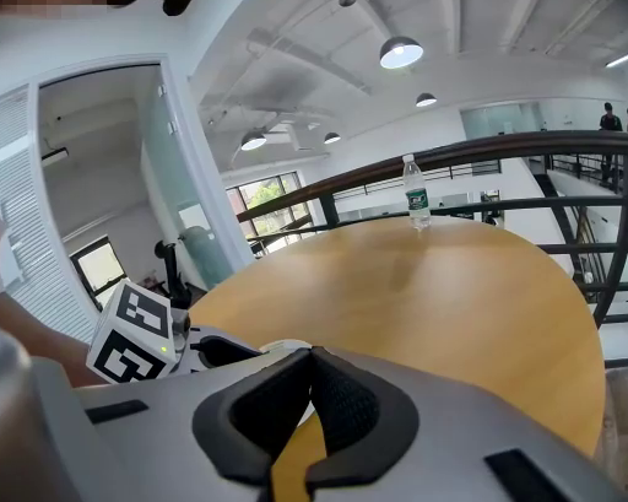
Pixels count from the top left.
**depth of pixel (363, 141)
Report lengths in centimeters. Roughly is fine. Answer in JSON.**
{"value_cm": 556}

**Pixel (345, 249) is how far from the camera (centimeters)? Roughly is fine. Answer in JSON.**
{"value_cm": 59}

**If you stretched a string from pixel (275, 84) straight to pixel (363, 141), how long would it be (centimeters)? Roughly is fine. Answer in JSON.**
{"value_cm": 343}

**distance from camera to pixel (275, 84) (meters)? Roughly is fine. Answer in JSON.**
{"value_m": 3.22}

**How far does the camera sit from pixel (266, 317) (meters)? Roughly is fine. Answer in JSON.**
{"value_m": 0.39}

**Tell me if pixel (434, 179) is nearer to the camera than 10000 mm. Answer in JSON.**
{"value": true}

